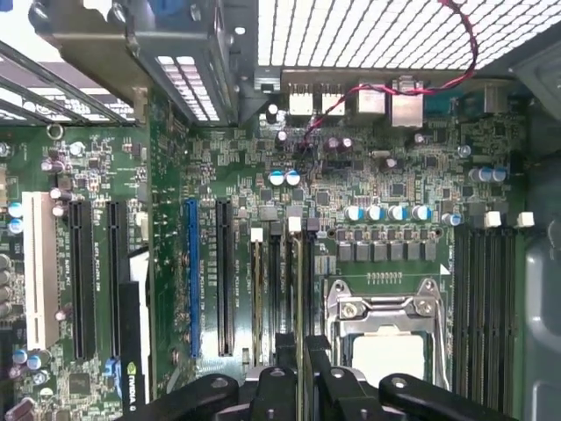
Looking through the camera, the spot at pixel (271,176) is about 197mm away.
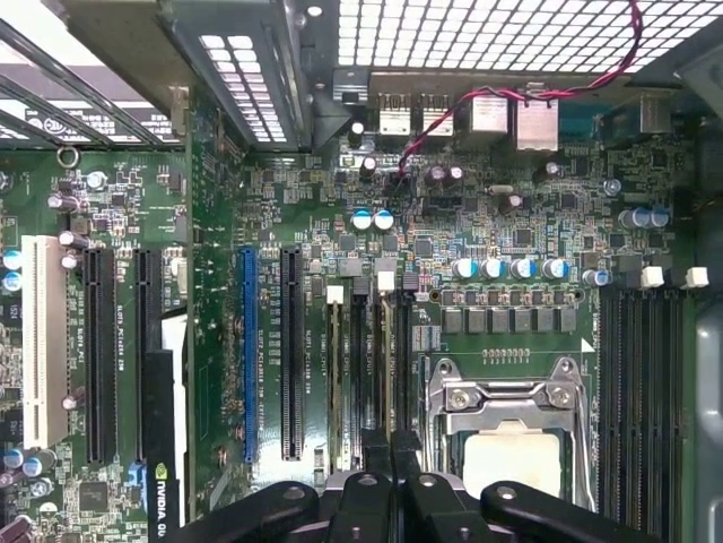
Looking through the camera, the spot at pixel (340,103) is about 181mm away.
